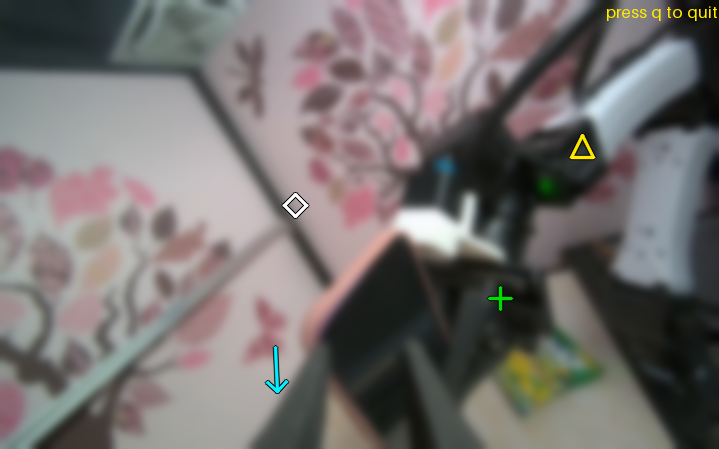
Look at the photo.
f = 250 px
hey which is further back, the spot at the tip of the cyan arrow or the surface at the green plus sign The spot at the tip of the cyan arrow is more distant.
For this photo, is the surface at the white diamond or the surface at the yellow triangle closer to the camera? The surface at the yellow triangle is closest.
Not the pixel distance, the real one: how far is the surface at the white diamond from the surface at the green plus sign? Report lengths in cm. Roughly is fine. It comes to 80cm.
